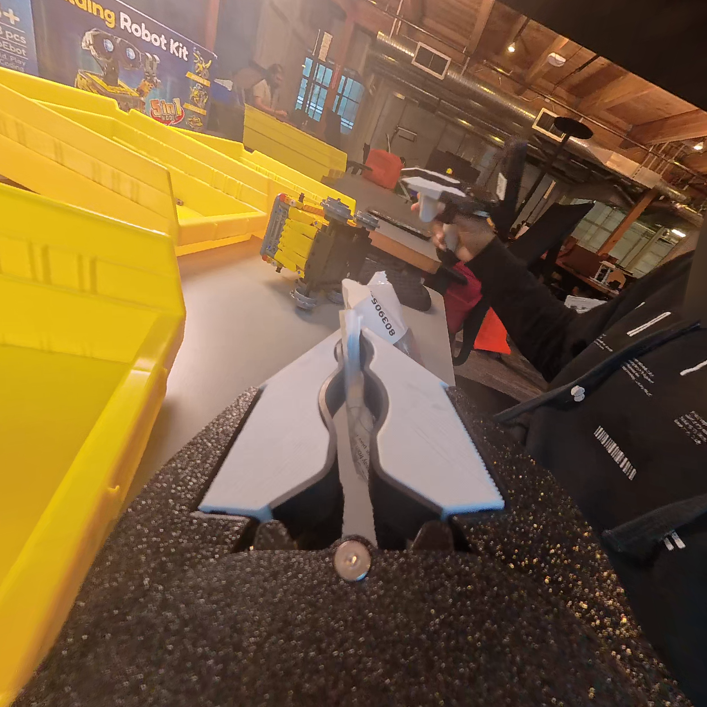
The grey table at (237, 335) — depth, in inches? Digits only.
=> 12.8
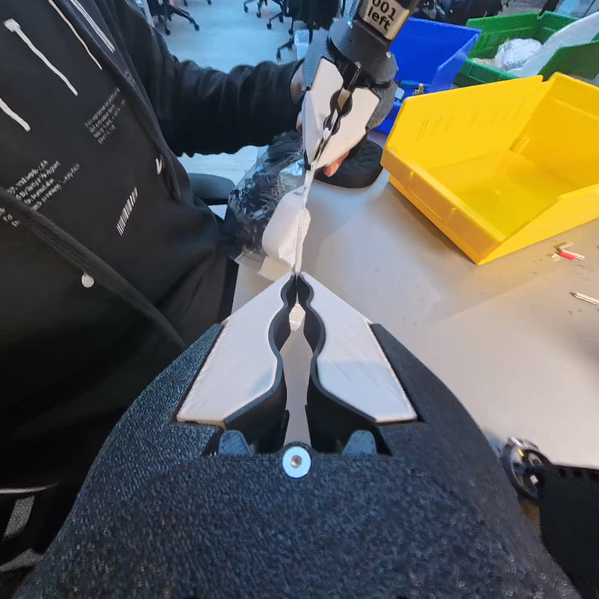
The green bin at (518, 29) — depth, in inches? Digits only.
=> 24.3
